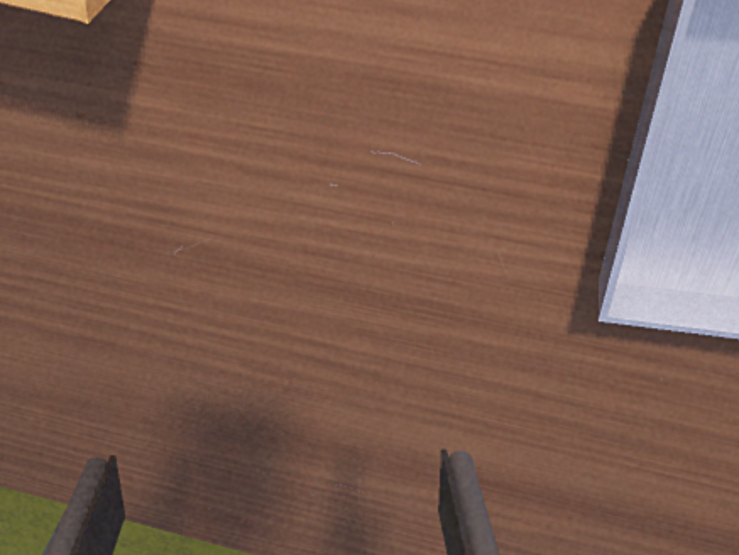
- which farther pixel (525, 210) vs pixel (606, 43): pixel (525, 210)
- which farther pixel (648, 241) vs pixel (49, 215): pixel (49, 215)
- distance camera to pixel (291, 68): 21.0 cm
